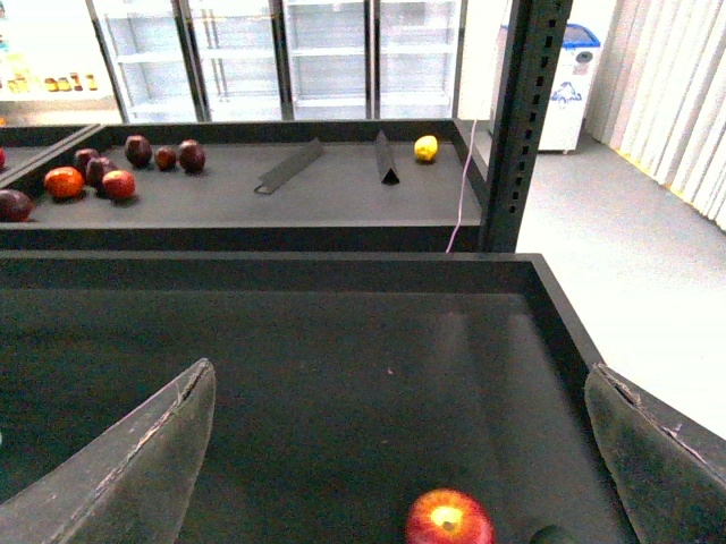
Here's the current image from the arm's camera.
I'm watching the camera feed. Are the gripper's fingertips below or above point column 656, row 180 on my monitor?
below
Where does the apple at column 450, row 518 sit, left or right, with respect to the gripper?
right
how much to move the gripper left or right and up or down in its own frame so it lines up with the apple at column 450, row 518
7 centimetres right, 32 centimetres down
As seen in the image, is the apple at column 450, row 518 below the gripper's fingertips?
yes
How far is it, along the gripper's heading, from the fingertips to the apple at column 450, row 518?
about 17 centimetres
